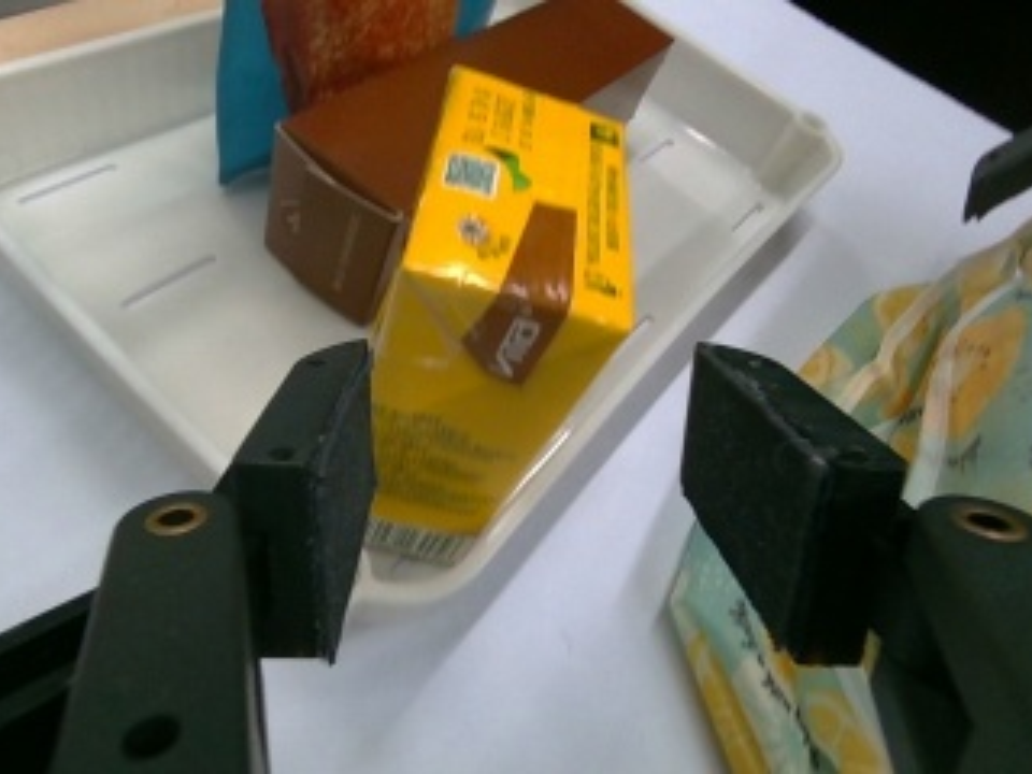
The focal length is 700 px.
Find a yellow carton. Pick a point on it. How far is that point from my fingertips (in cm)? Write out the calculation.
Where the fingertips would meet: pixel (523, 399), depth ≈ 11.2 cm
Yellow carton: pixel (504, 304), depth ≈ 11.3 cm
Ahead = object depth - fingertip depth = 11.3 - 11.2 = 0.1 cm
Right of the fingertips ≈ -0.3 cm
Down from the fingertips ≈ -1.5 cm
Straight-line distance = sqrt(ahead^2 + right^2 + down^2) = sqrt(0.1^2 + (-0.3)^2 + (-1.5)^2) = 1.5 cm
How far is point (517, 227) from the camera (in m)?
0.12
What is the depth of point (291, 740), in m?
0.17
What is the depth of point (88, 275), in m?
0.22
